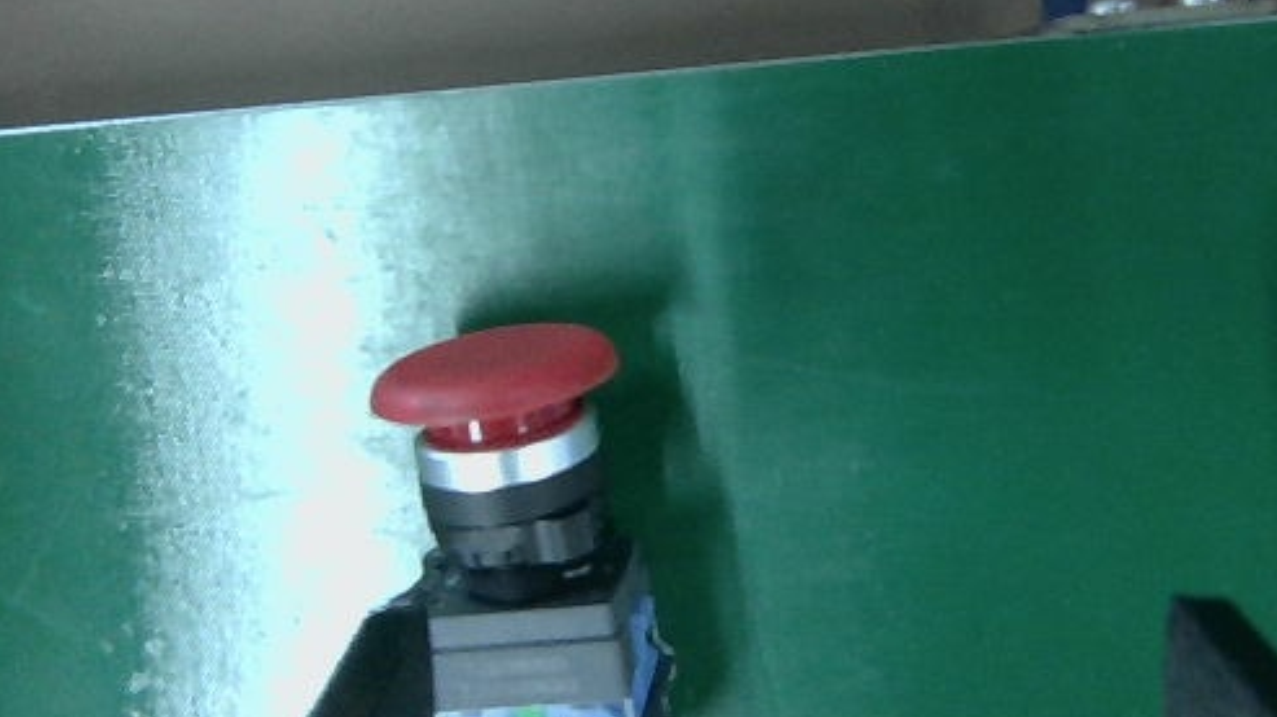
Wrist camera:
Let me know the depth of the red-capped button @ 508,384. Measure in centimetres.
I'd estimate 19 centimetres.

